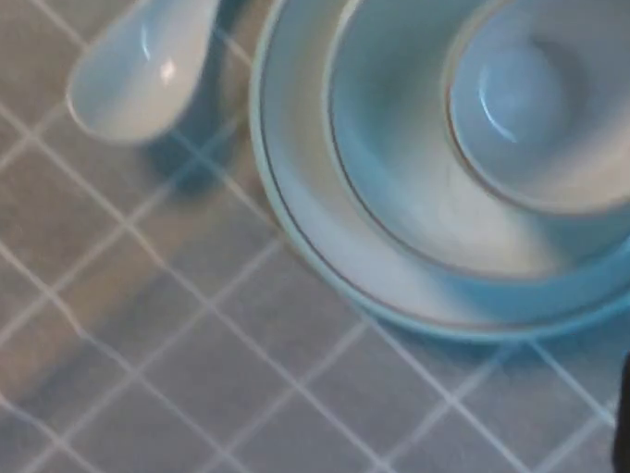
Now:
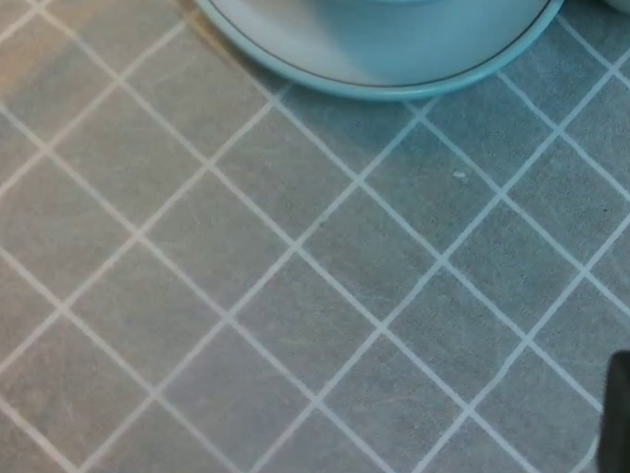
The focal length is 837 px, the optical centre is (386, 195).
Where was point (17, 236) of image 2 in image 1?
[112, 459]
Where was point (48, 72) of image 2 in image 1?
[136, 292]
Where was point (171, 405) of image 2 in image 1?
out of view
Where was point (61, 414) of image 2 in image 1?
out of view
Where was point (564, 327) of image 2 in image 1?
out of view
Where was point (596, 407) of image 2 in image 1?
out of view
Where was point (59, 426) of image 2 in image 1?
out of view
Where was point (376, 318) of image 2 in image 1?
out of view
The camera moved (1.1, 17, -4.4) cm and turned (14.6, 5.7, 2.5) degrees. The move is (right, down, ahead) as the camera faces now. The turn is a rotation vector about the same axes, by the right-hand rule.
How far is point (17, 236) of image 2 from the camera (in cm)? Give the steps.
Match in image 1: (112, 459)
Lens distortion: small
With the camera's turn undone = (112, 459) rotated by (-14.6, -5.7, -2.5) degrees = (-8, 755)
Parallax in y = 755 - 236 = 519 px
Pixels from centre = 755 - 195 = 560 px
Depth = (focal length * move down - pixels from centre * move ahead) / parallax = (837 * 17 - 560 * (-4.4)) / 519 = (14229 - (-2464)) / 519 = 16693 / 519 = 32.2 cm
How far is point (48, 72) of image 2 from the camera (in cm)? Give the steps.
Match in image 1: (136, 292)
Lens distortion: small
With the camera's turn undone = (136, 292) rotated by (-14.6, -5.7, -2.5) degrees = (31, 543)
Parallax in y = 543 - 72 = 471 px
Pixels from centre = 543 - 195 = 348 px
Depth = (focal length * move down - pixels from centre * move ahead) / parallax = (837 * 17 - 348 * (-4.4)) / 471 = (14229 - (-1531.2)) / 471 = 15760.2 / 471 = 33.5 cm
